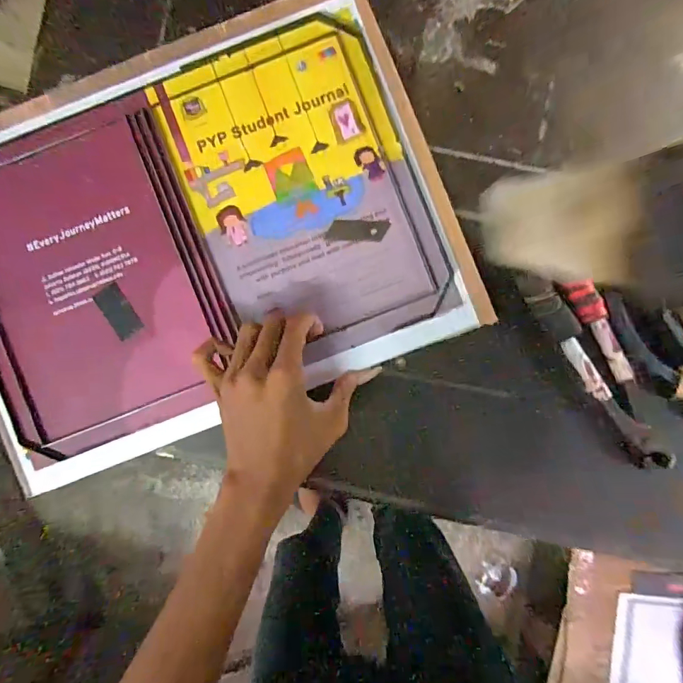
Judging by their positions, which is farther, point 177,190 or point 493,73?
point 493,73

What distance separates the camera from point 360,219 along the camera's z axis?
359mm

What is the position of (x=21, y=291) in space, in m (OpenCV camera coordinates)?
(-0.267, -0.042, 0.328)

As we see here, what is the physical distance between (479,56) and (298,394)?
13.31 inches

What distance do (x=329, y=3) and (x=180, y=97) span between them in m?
0.150

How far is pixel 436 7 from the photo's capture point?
375 mm

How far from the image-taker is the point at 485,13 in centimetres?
37.8

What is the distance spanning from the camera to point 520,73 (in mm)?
386

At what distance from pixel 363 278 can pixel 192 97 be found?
211 mm

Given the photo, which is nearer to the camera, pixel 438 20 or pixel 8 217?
pixel 8 217

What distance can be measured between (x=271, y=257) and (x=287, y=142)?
0.099 m

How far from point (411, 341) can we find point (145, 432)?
24.2cm

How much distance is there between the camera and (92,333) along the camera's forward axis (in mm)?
344

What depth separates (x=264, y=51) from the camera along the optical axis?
0.348m

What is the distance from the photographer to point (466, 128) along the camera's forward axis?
1.263 ft

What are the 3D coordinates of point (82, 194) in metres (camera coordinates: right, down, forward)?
(-0.221, -0.126, 0.338)

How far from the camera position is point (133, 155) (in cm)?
33.8

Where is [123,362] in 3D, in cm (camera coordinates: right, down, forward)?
(-18.9, 1.8, 35.2)

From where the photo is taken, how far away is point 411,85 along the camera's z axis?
1.244 feet

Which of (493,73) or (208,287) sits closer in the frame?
(208,287)

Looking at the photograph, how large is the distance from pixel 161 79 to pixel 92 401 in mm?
280
